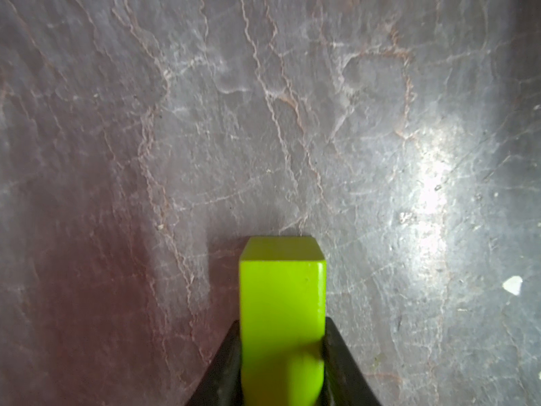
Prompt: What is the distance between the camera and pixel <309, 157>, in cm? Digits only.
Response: 9.9

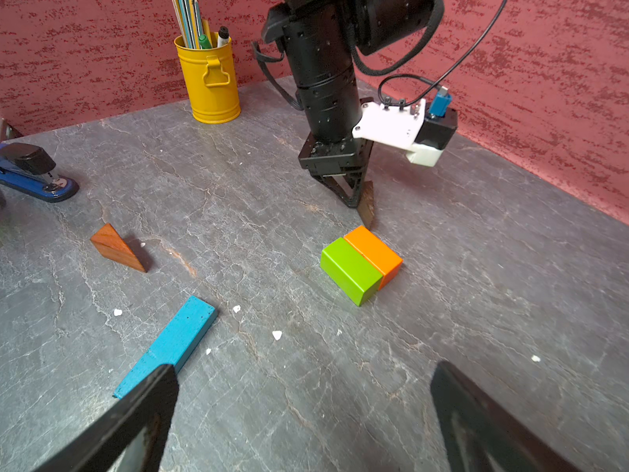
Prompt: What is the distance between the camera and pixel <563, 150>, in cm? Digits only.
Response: 43.0

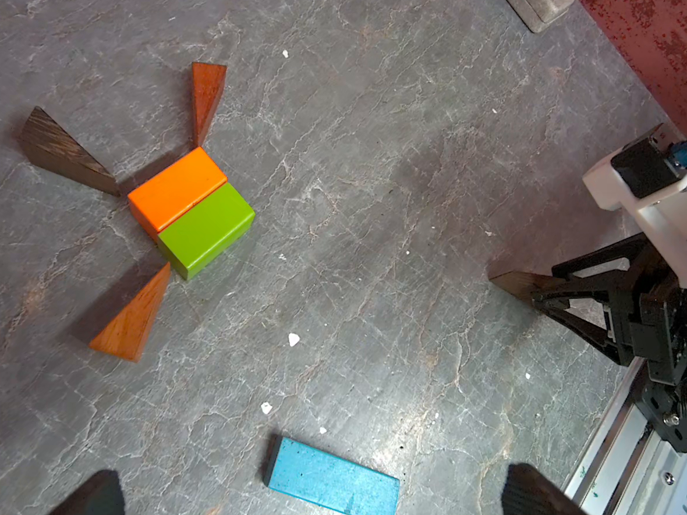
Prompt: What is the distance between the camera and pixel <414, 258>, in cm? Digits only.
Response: 35.0

